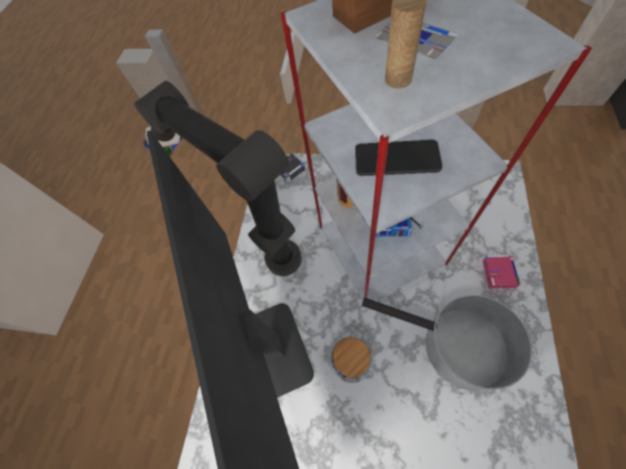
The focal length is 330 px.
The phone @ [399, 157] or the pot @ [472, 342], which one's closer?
the phone
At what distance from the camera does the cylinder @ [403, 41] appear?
32.4cm
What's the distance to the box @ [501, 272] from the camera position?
87.0cm
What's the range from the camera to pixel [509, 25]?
40.1cm
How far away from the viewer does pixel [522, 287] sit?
87.3cm
